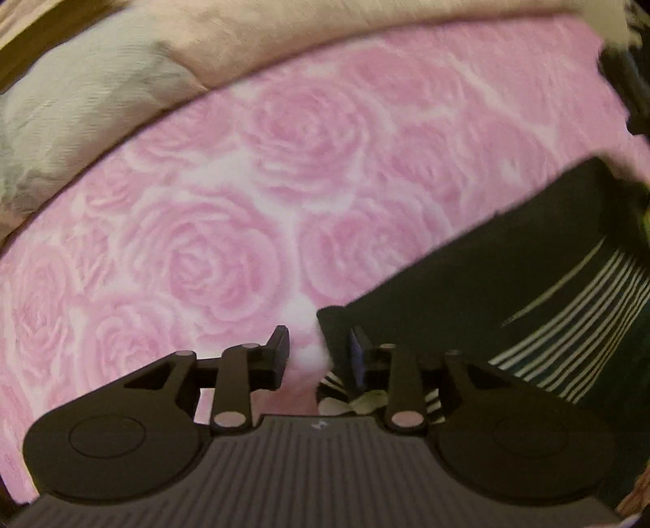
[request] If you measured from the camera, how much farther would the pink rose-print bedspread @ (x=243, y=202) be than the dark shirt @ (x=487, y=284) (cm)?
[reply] 4.8 cm
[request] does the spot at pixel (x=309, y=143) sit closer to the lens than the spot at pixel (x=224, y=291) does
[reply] No
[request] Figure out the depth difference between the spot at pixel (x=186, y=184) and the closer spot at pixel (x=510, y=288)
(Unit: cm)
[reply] 5.9 cm
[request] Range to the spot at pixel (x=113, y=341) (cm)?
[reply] 19.7 cm
